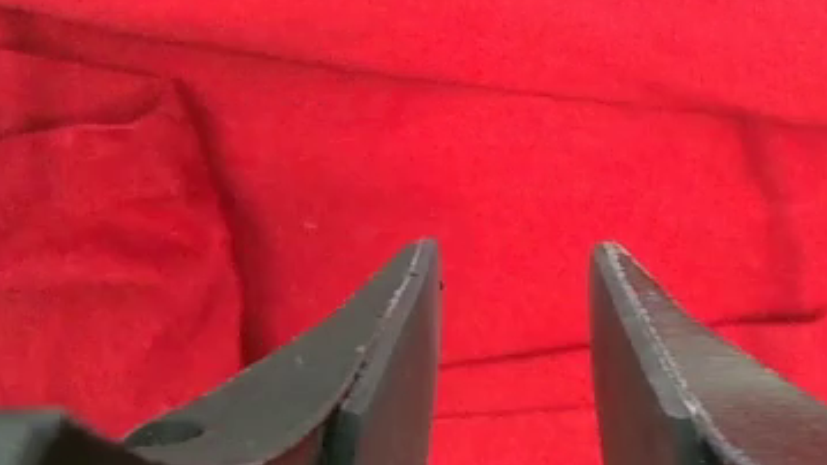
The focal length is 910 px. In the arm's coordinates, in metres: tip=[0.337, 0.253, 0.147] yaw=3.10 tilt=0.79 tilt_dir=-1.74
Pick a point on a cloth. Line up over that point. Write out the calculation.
Cloth: pixel (150, 33)
Spot straight below the gripper: (459, 175)
Offset right in the picture ≈ -0.087 m
Offset up in the picture ≈ 0.042 m
Picture right, in the arm's axes = (cos(yaw), sin(yaw)) = (cos(3.10), sin(3.10)) = (-0.999, 0.042)
Picture up, in the arm's axes = (-sin(yaw), cos(yaw)) = (-0.042, -0.999)
Move = offset right · picture right + offset up · picture up = -0.087 · (-0.999, 0.042) + 0.042 · (-0.042, -0.999) = (0.085, -0.046) m
New position = tip + move = (0.337, 0.253) + (0.085, -0.046) = (0.422, 0.207) m
Length of the move = √(0.085² + (-0.046)²) = 0.097 m
Already lined up (within 0.02 m)? 0.097 ≥ 0.02, so no
